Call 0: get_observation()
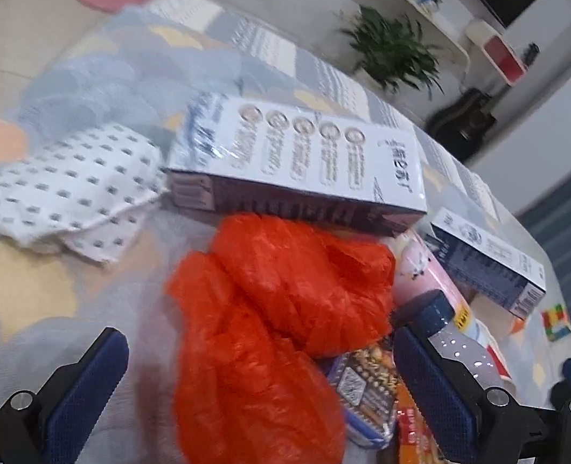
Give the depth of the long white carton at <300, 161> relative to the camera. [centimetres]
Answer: about 15.9 centimeters
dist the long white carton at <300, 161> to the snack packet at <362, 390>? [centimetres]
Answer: about 12.1 centimeters
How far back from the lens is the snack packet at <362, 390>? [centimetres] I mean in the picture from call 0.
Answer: about 15.6 centimeters
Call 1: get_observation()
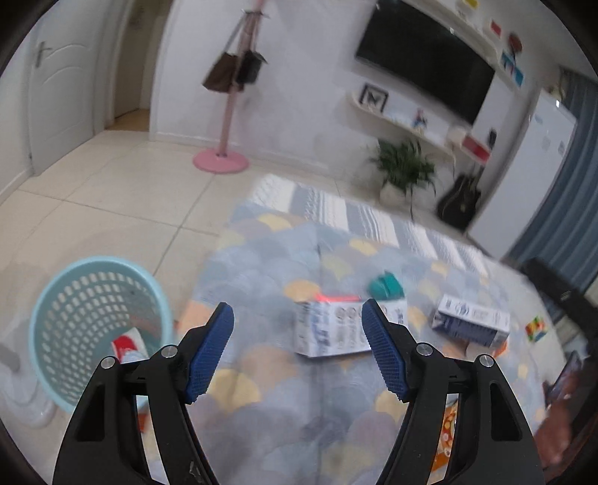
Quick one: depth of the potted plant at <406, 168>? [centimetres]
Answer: about 130.1 centimeters
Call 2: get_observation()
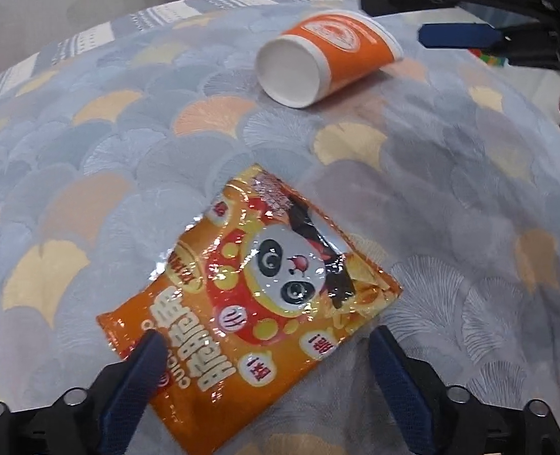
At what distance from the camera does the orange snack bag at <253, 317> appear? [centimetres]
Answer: about 11.1 centimeters
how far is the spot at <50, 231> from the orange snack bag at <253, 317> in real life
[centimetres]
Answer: about 11.9 centimeters
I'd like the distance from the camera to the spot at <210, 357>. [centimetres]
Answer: about 10.3 centimeters
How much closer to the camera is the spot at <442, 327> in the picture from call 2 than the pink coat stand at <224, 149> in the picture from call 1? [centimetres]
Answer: 119.6 centimeters
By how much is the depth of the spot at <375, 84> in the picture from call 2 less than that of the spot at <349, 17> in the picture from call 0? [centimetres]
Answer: 112.7 centimeters
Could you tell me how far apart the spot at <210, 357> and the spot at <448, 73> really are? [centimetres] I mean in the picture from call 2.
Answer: about 33.3 centimeters
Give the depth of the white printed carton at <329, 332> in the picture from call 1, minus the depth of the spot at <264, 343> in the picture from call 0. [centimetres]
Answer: 8.4 centimeters
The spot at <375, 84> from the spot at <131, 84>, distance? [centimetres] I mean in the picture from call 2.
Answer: about 19.6 centimeters
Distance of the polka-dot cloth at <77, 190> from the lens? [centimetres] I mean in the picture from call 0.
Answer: about 12.5 centimeters
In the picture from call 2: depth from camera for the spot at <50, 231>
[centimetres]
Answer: about 13.3 centimeters
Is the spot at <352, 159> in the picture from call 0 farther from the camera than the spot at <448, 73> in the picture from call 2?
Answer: no
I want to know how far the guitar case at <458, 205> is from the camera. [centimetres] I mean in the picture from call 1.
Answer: about 166.4 centimeters
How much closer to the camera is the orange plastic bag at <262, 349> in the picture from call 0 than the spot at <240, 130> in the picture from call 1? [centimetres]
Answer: 131.7 centimeters
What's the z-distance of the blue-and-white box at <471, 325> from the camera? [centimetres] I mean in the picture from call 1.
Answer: about 25.3 centimeters
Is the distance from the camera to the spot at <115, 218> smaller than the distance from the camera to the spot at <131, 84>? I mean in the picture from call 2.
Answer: yes
